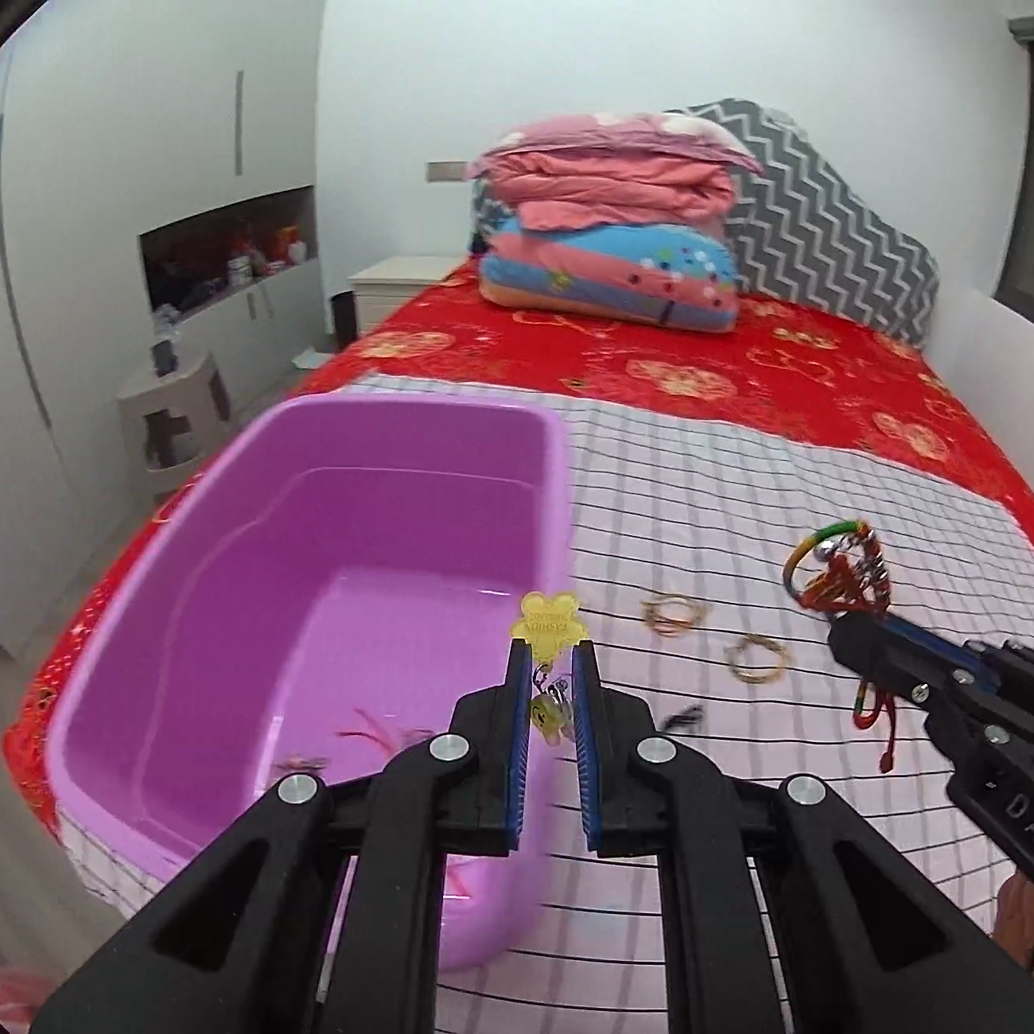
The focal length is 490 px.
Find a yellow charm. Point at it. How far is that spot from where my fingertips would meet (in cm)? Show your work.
Where the fingertips would meet: pixel (551, 659), depth ≈ 13.1 cm
Yellow charm: pixel (549, 626), depth ≈ 12.8 cm
Forward = object depth - fingertip depth = 12.8 - 13.1 = -0.3 cm
Right of the fingertips ≈ -0.1 cm
Down from the fingertips ≈ -1.0 cm
Total distance = √(forward² + right² + down²) = √((-0.3)² + (-0.1)² + (-1.0)²) = 1.0 cm
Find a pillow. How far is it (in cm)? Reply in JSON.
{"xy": [663, 274], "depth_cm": 99.1}
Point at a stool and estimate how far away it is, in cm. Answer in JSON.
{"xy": [155, 421], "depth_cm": 112.6}
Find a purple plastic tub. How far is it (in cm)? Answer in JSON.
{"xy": [341, 579], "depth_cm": 45.6}
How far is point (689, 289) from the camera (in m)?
1.005
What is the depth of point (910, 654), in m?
0.110
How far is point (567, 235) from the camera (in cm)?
97.6
